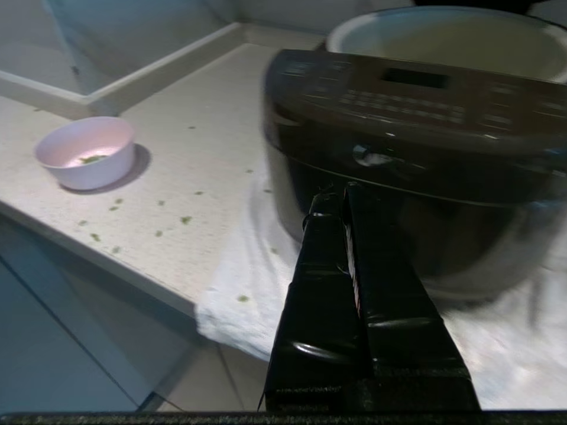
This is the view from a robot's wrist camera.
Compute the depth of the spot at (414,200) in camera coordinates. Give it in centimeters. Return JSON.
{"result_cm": 23.8}
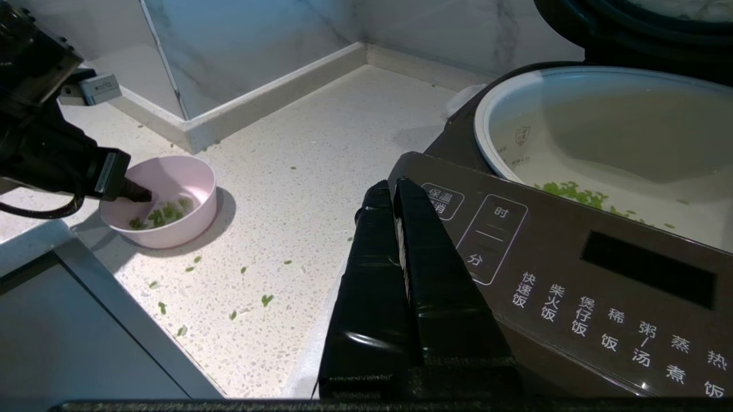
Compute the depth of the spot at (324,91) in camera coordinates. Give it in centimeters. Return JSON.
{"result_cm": 67.8}
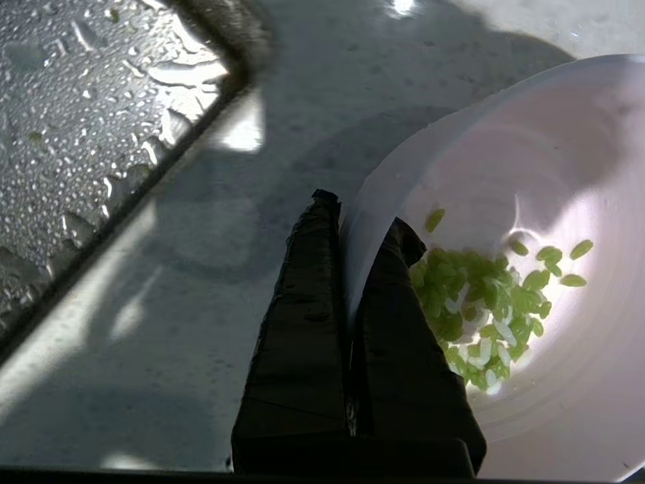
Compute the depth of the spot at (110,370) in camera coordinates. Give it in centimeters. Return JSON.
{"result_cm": 17.7}
